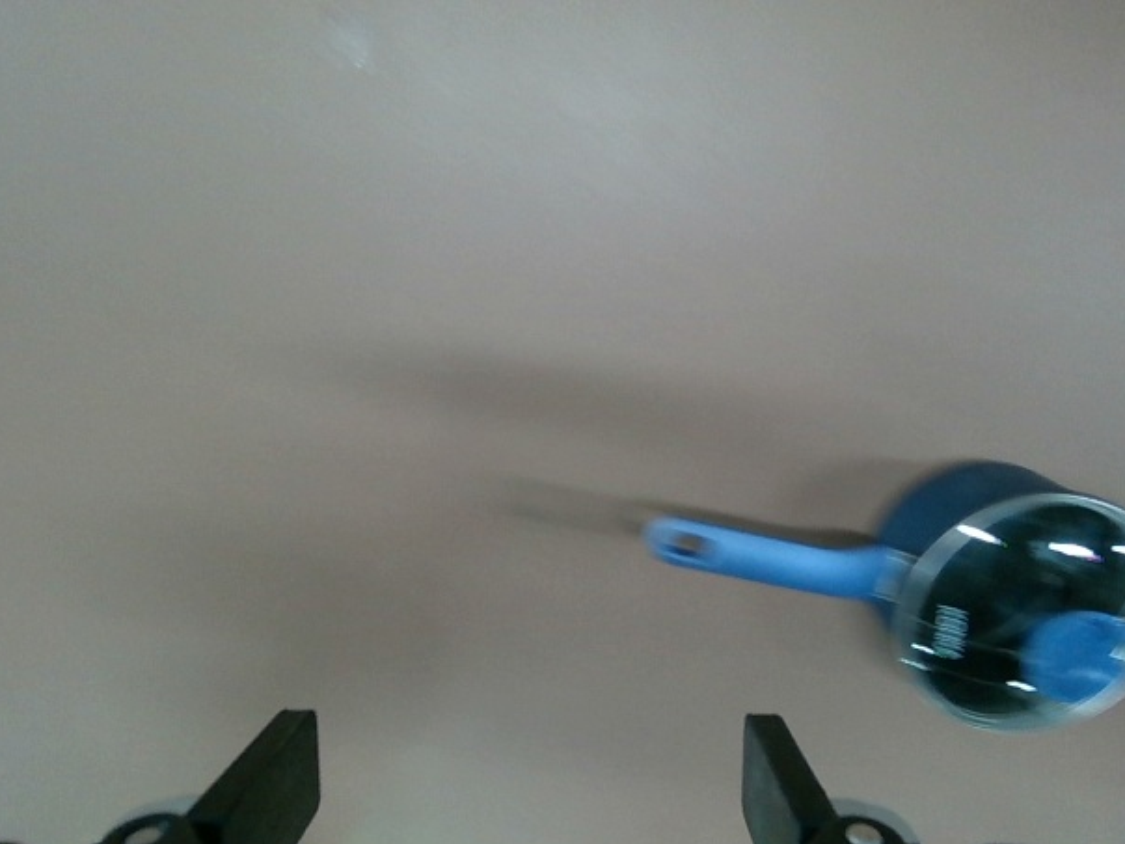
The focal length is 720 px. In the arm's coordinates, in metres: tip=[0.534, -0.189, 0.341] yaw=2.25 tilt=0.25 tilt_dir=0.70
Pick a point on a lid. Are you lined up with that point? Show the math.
Lid: at (1027, 619)
Going straight down, the gripper lands at: (560, 375)
Offset right in the image ≈ 0.288 m
Offset up in the image ≈ -0.136 m
Image right, in the arm's axes = (cos(yaw), sin(yaw)) = (cos(2.25), sin(2.25)) = (-0.628, 0.778)
Image up, in the arm's axes = (-sin(yaw), cos(yaw)) = (-0.778, -0.628)
Move = offset right * image right + offset up * image up = 0.288 * (-0.628, 0.778) + (-0.136) * (-0.778, -0.628) = (-0.075, 0.309) m
Target = tip + move = (0.534, -0.189) + (-0.075, 0.309) = (0.459, 0.120) m
Length of the move = sqrt((-0.075)^2 + 0.309^2) = 0.318 m
Lined up (within 0.02 m)? 0.318 >= 0.02, so no
